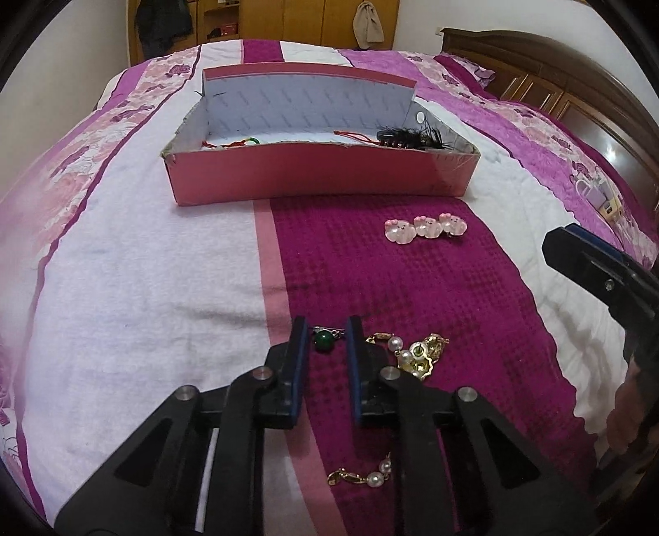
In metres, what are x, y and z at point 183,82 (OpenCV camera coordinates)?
(-0.456, -0.579, 0.565)

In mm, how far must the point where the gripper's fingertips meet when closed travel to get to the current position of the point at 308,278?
28

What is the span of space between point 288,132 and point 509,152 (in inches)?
16.39

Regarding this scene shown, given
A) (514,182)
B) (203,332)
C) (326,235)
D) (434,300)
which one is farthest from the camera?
(514,182)

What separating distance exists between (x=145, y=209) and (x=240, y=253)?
0.101 metres

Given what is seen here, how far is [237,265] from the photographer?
0.135 metres

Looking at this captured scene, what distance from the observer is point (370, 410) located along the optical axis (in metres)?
0.065

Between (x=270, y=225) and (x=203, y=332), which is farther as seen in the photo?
(x=270, y=225)

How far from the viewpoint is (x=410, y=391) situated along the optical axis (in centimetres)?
6.7

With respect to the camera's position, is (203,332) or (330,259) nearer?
(203,332)

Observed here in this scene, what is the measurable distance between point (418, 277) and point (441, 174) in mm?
108

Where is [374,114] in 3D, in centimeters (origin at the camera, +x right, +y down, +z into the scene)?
(6.6, -19.6, 29.0)

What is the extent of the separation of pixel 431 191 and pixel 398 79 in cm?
17.1

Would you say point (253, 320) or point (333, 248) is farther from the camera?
point (333, 248)

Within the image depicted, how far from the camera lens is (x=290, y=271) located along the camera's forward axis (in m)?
0.136

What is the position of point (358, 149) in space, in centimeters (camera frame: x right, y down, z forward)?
(2.3, -7.7, 15.9)

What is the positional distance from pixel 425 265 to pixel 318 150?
0.330ft

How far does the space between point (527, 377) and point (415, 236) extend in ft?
0.402

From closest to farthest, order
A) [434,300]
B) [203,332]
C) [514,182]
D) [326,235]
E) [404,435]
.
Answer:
[404,435], [203,332], [434,300], [326,235], [514,182]

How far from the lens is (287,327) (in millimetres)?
116

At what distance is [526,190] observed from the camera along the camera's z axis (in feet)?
0.869

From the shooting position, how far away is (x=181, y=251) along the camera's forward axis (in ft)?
0.450

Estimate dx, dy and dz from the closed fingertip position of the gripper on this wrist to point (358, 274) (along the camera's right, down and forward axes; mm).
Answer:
(19, -28, 8)

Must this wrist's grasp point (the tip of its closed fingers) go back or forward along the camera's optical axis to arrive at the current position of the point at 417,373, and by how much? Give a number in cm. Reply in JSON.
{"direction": "back", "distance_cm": 2.4}

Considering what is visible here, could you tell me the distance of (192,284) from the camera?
0.123 metres

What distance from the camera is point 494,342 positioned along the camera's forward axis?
0.120 meters

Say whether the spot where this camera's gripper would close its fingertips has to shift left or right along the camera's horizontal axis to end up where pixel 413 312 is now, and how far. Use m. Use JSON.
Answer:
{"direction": "right", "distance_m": 0.047}
